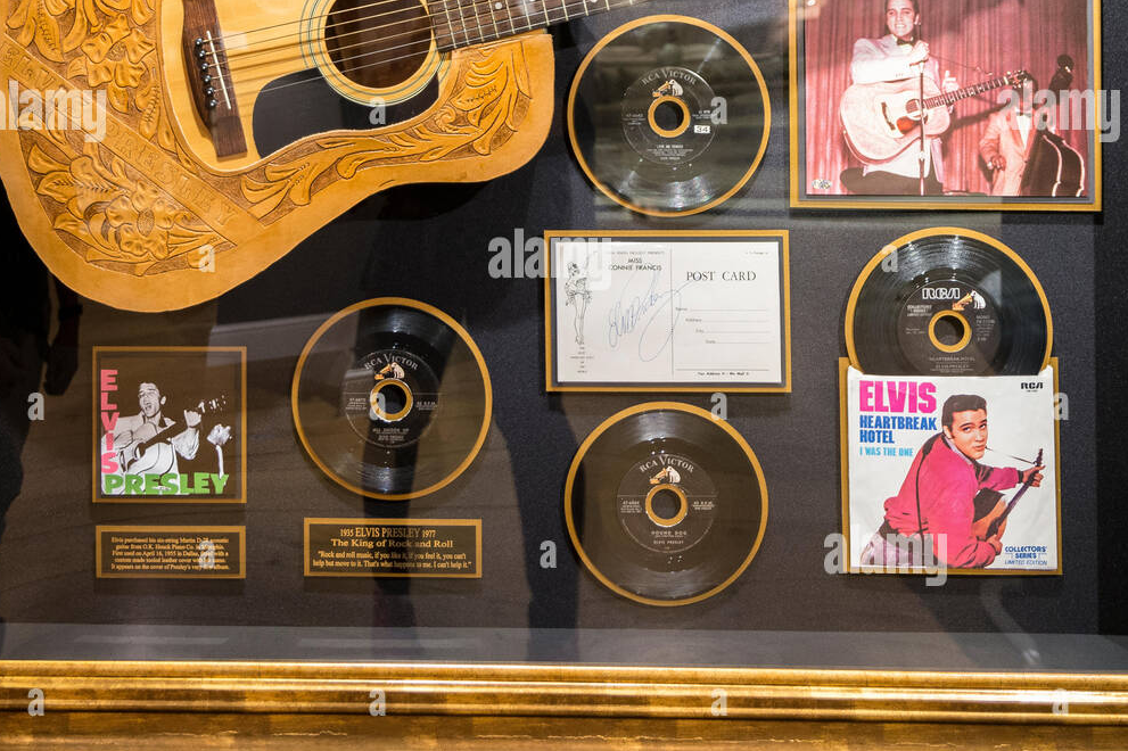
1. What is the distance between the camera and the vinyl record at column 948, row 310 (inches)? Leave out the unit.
36
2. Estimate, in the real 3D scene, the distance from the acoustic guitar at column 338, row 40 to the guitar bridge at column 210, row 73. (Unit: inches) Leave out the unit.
5
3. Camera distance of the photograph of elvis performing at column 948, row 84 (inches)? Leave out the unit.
36
